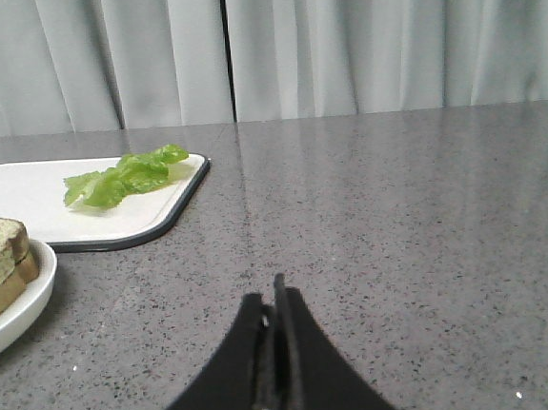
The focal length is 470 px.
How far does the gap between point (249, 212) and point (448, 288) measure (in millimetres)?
191

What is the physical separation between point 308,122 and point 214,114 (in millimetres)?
165

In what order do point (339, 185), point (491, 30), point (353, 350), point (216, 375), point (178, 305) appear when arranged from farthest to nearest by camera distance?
point (491, 30), point (339, 185), point (178, 305), point (353, 350), point (216, 375)

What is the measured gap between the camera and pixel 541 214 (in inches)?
15.04

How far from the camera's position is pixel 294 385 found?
0.246 feet

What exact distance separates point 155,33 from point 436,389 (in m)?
0.68

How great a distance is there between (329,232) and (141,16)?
1.754ft

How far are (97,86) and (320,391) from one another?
79.1 centimetres

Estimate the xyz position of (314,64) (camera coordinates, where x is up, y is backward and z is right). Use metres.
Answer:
(0.218, -0.726, 0.063)

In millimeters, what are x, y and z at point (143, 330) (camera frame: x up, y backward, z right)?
(-76, -283, -79)

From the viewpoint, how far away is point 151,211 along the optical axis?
17.05 inches

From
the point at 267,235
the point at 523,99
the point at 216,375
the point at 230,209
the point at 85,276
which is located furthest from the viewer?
the point at 523,99

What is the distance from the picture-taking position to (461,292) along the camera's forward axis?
294 millimetres

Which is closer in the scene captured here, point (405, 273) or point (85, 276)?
point (405, 273)

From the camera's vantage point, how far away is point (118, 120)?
0.80 meters

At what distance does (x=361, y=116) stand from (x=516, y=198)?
35.1cm

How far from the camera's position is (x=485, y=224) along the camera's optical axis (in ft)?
1.22

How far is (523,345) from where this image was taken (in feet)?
0.81

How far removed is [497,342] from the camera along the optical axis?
0.25 metres

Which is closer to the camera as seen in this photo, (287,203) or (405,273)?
(405,273)

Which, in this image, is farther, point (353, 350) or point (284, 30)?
point (284, 30)

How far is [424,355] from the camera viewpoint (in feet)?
0.81

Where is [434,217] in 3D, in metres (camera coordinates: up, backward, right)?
(-0.010, -0.391, 0.132)
